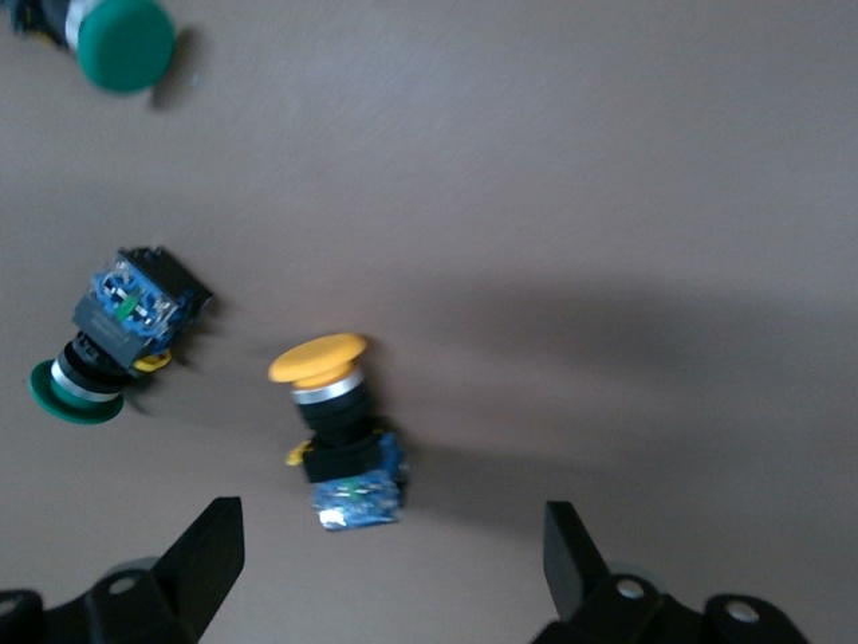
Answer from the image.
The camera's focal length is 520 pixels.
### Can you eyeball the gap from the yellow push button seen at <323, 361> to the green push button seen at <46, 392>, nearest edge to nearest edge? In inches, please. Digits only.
3.4

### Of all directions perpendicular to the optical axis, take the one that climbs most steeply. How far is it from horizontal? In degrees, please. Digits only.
16

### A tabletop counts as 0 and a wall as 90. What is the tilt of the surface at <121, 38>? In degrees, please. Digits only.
82

